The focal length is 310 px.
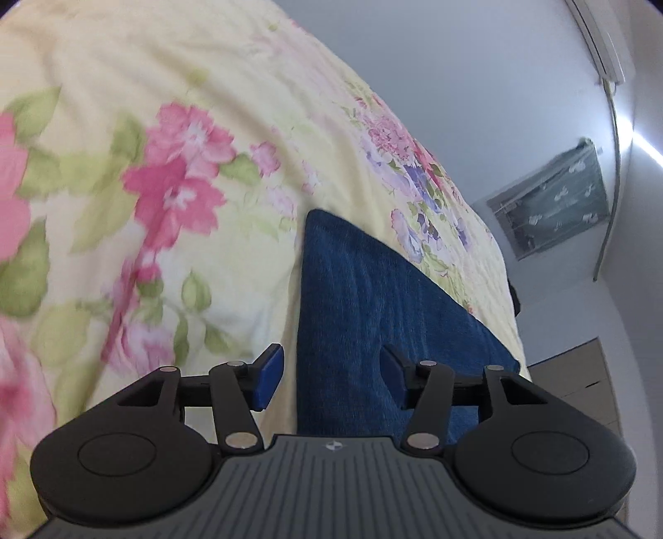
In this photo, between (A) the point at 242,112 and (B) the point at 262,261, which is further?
(A) the point at 242,112

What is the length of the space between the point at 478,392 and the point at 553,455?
0.142 ft

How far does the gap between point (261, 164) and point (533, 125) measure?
2.110 metres

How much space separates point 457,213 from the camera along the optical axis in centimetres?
69.8

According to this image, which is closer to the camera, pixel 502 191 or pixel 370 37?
pixel 370 37

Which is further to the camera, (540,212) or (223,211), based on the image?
(540,212)

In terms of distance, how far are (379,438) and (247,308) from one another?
12.0 centimetres

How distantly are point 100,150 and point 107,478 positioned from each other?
0.158 metres

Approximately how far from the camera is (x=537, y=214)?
2069mm

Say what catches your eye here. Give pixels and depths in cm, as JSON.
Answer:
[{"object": "pants", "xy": [365, 315], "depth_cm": 23.1}, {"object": "floral quilt", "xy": [174, 195], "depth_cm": 15.2}]

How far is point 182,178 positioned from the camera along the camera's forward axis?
161mm

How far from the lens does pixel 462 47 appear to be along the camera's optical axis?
1.266m

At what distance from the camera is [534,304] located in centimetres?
283.1

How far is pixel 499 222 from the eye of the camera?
2.190m

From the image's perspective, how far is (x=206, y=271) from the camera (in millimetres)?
153

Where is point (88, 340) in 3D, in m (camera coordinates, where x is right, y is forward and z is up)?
(-0.096, 0.091, -0.025)

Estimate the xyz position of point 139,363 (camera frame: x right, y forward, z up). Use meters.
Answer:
(-0.081, 0.107, -0.036)

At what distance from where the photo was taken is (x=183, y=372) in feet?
0.402
